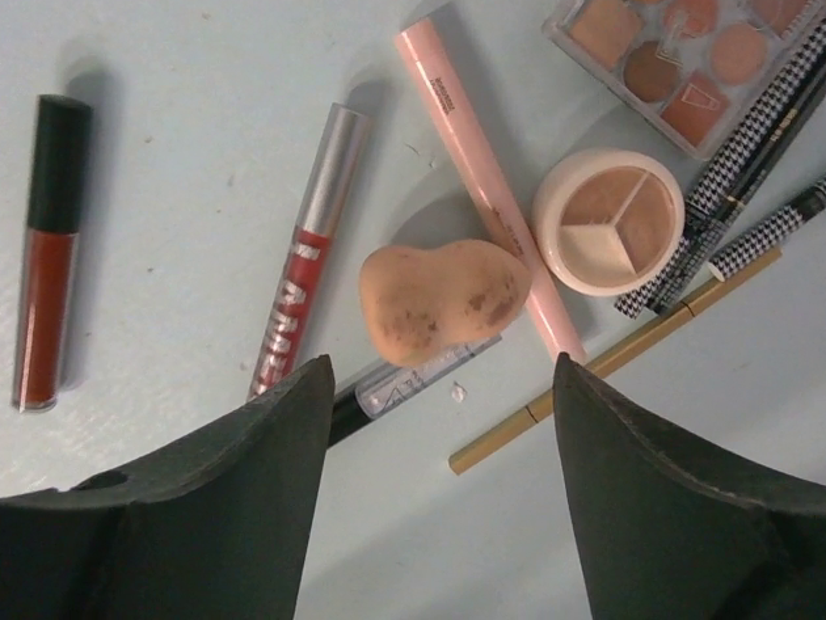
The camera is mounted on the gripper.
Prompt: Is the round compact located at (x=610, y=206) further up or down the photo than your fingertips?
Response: Up

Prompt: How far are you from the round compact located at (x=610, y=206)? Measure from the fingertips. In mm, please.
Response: 84 millimeters

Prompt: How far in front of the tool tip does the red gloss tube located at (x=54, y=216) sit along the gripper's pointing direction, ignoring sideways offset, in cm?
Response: 4.4 centimeters

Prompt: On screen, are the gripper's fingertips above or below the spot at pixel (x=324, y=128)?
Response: Below

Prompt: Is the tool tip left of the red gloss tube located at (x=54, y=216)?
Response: Nope

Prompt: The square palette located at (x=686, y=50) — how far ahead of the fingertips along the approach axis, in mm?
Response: 95 millimeters

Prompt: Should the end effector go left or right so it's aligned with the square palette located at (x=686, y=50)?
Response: Right

